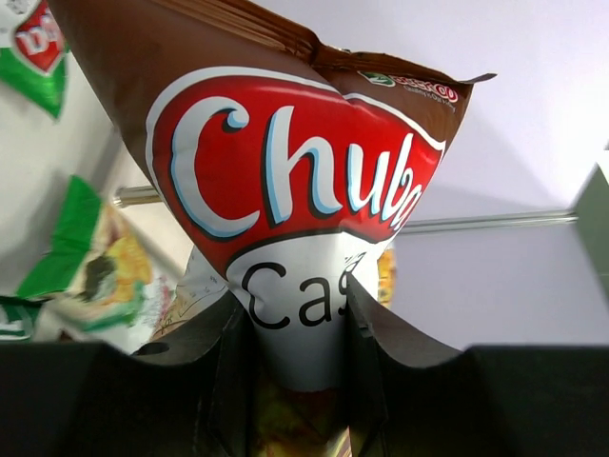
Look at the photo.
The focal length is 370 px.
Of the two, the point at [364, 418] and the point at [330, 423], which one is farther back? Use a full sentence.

Depth comparison of the point at [364, 418] and the point at [330, 423]: the farther is the point at [330, 423].

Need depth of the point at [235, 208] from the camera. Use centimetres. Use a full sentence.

The point at [235, 208] is at a depth of 10.2 centimeters.

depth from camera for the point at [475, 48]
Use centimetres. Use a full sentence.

The point at [475, 48] has a depth from the camera of 63.1 centimeters.

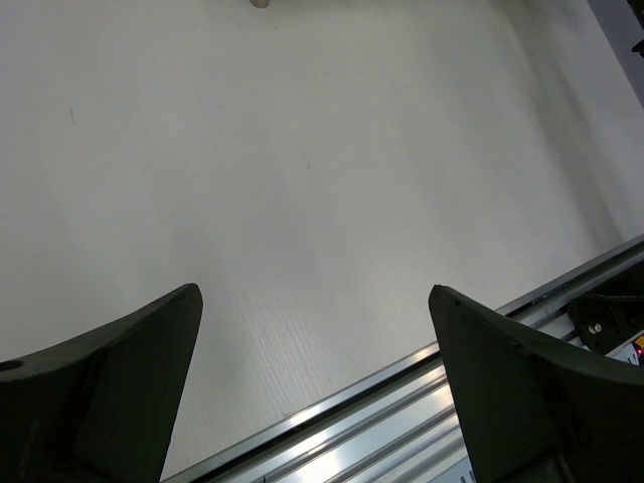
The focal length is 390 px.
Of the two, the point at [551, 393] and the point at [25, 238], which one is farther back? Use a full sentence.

Depth comparison of the point at [551, 393] and the point at [25, 238]: the farther is the point at [25, 238].

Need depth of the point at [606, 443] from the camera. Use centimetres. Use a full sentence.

The point at [606, 443] is at a depth of 6.1 centimeters.

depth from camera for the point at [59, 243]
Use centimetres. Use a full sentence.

The point at [59, 243] has a depth from the camera of 31.6 centimeters.

